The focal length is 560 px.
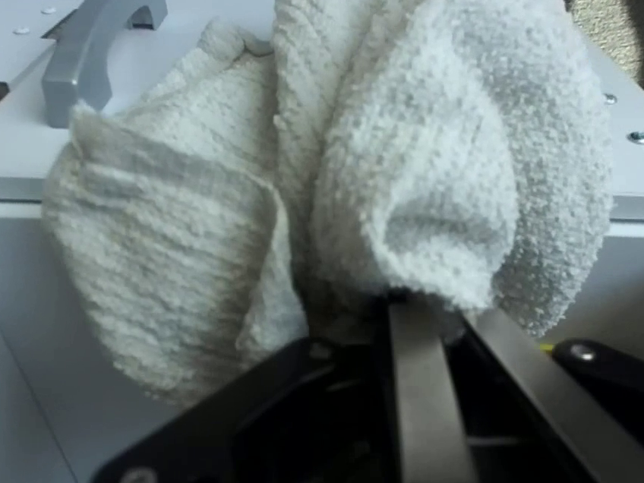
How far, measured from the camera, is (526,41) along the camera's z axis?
0.391 ft

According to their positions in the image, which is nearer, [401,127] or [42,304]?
[401,127]

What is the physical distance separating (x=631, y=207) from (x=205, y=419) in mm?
135

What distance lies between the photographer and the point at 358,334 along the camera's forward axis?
131mm

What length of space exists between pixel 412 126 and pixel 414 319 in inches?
1.62

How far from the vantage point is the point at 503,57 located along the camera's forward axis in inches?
4.72

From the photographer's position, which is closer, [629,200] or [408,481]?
[408,481]

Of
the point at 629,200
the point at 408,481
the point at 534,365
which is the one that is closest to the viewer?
the point at 408,481

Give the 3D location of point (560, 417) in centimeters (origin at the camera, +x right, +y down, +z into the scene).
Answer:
(3.9, 2.9, 9.3)

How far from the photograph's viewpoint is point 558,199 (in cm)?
12.7

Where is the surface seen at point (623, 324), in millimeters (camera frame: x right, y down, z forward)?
(100, 28, 187)

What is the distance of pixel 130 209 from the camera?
0.441ft

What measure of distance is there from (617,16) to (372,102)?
122.6cm

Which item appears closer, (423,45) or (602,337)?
(423,45)

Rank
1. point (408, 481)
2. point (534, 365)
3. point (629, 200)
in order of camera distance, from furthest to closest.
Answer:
point (629, 200) > point (534, 365) > point (408, 481)

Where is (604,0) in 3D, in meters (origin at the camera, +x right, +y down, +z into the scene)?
(0.552, -0.473, 1.099)

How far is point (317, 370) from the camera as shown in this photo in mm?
111

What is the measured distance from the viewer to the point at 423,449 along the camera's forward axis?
0.08 meters

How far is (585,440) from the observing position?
87mm

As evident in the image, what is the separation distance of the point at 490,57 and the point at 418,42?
0.63 inches

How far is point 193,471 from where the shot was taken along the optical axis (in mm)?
83

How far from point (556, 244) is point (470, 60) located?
47 mm
